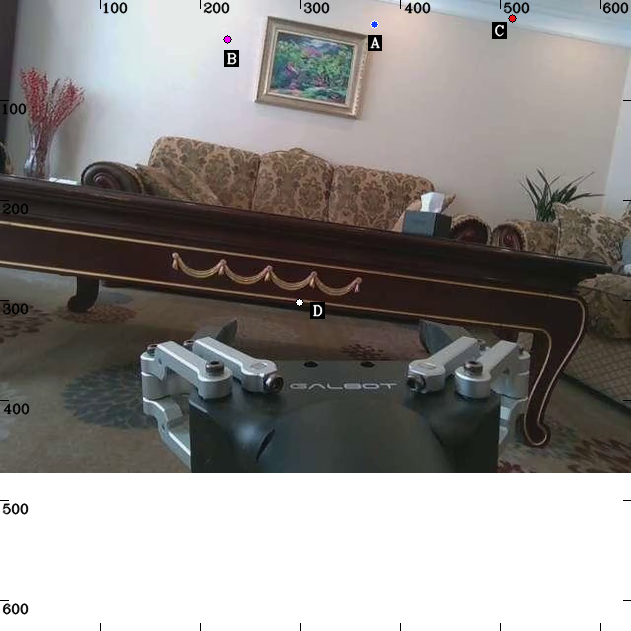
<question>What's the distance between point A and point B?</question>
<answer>1.17 metres</answer>
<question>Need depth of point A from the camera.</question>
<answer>3.04 metres</answer>
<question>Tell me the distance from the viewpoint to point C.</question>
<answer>3.12 metres</answer>
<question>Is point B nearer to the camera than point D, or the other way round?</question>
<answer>point D</answer>
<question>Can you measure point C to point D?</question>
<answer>3.37 metres</answer>
